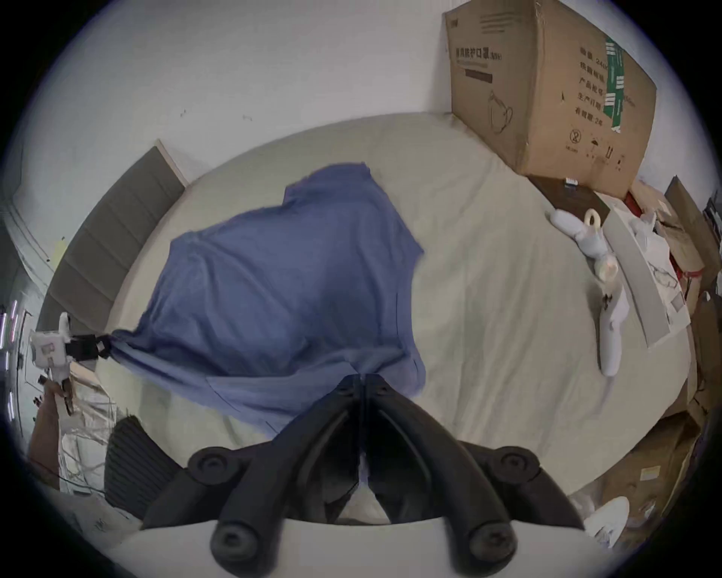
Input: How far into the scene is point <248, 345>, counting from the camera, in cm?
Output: 26.4
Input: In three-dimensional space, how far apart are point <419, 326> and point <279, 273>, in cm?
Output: 22.2
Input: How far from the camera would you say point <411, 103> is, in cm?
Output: 68.2
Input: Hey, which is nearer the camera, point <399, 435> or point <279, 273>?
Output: point <399, 435>
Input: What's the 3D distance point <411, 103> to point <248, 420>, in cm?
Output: 114.2
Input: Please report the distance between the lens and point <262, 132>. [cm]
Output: 78.1
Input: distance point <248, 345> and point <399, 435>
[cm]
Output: 26.4
